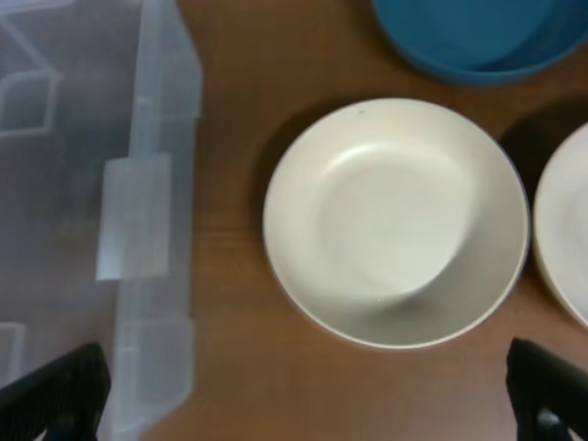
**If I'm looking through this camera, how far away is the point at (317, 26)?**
The distance between the lens and the point at (317, 26) is 42.7 centimetres.

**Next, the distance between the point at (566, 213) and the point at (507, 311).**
The estimated distance from the point at (507, 311) to the point at (566, 213) is 10.1 centimetres.

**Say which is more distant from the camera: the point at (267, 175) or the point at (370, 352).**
Comparing the point at (267, 175) with the point at (370, 352), the object at greater depth is the point at (267, 175).

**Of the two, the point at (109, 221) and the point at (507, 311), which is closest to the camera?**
Between the point at (109, 221) and the point at (507, 311), the one that comes first in depth is the point at (507, 311).

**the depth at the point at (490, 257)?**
The point at (490, 257) lies at roughly 32.2 centimetres from the camera.

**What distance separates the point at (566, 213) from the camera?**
The depth at the point at (566, 213) is 33.9 centimetres.

